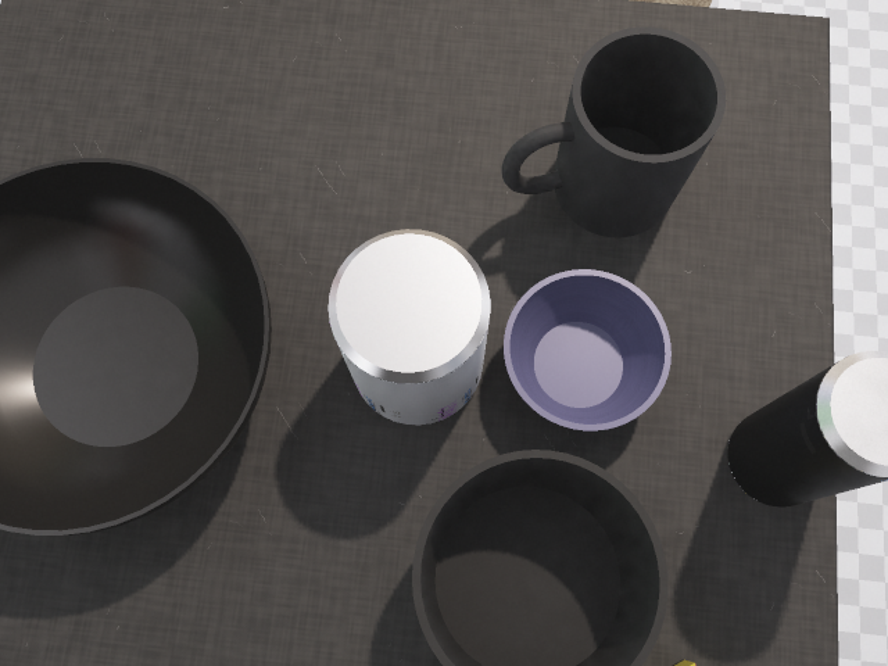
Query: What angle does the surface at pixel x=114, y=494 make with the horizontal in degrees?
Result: 41°
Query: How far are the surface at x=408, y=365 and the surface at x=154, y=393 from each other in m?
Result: 0.181 m
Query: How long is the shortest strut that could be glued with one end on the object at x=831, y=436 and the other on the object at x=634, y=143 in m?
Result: 0.120 m
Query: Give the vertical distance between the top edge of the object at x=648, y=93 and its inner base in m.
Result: 0.092 m
